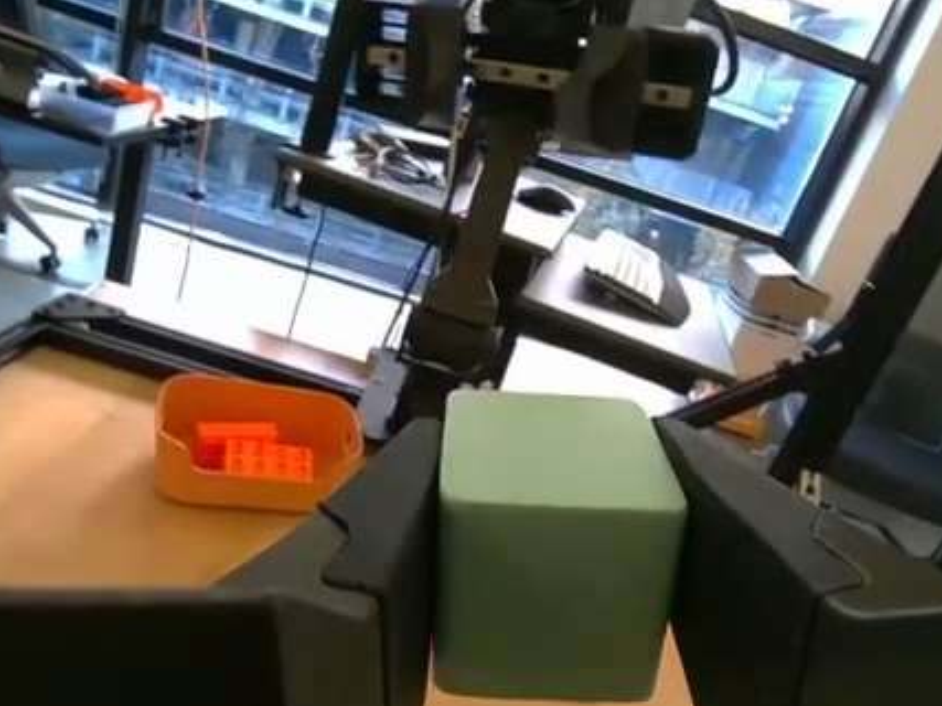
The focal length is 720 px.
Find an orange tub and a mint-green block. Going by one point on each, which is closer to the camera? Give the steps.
Orange tub: at (312, 415), depth ≈ 60.8 cm
Mint-green block: at (563, 515), depth ≈ 8.2 cm
Comparison: 8.2 < 60.8
Answer: mint-green block
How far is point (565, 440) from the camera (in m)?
0.094
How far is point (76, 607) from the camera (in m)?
0.035
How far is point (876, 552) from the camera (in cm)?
6.6
